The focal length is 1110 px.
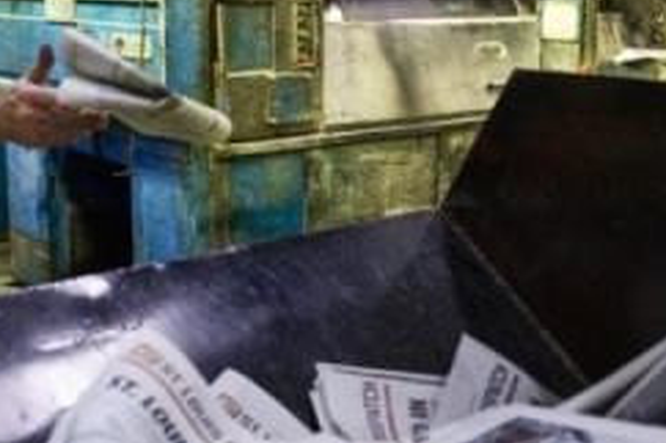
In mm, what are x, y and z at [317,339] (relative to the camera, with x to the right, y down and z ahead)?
(-19, 151, 1451)

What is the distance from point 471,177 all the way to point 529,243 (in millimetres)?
137

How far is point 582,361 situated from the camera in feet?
5.04

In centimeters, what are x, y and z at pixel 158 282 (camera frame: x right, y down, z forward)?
(-22, 8, 143)

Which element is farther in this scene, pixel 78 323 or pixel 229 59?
pixel 229 59

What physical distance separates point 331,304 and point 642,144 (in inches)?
18.1

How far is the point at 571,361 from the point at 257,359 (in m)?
0.45

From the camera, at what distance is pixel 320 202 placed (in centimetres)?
427

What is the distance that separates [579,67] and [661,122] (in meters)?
2.39

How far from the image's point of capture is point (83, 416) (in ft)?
3.75

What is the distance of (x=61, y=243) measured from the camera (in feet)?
15.6

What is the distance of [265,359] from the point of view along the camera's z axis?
139 centimetres

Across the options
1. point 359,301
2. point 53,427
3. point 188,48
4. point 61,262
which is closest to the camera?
point 53,427

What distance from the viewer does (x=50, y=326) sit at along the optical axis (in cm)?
133

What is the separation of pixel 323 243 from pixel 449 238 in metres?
0.20

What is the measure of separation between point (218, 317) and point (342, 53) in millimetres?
3005

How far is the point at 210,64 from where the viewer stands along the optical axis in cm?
387

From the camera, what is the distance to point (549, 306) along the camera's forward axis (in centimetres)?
155

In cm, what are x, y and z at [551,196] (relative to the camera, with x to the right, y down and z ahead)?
(31, -4, 154)

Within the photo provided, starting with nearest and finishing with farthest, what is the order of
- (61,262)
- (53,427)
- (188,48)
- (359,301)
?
(53,427) → (359,301) → (188,48) → (61,262)

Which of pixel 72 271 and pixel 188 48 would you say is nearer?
pixel 188 48

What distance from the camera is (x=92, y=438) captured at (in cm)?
111
